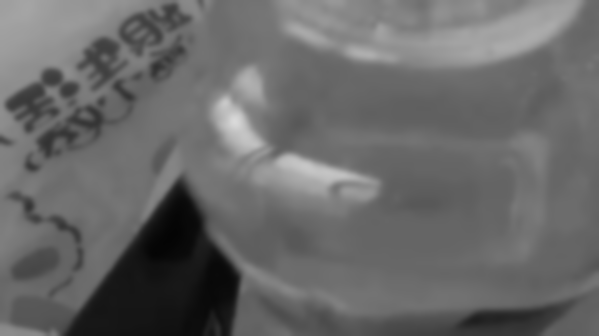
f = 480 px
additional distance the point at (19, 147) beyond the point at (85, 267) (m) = 0.03
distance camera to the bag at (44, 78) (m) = 0.23
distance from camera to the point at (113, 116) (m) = 0.24
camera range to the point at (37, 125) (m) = 0.23
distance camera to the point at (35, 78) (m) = 0.23
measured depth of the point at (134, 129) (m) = 0.24
